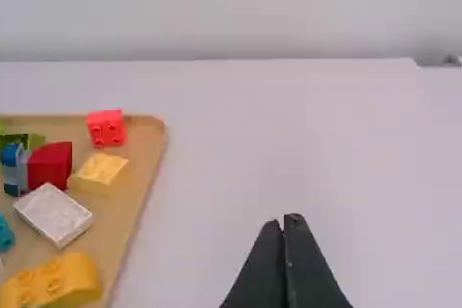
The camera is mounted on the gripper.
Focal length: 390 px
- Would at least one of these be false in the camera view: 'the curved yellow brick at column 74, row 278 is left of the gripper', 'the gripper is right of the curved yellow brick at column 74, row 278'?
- No.
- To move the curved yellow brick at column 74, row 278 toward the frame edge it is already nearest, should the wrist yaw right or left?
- Right.
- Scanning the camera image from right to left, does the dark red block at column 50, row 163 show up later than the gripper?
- Yes.
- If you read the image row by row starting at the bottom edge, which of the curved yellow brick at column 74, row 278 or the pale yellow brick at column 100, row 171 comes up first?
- The curved yellow brick.
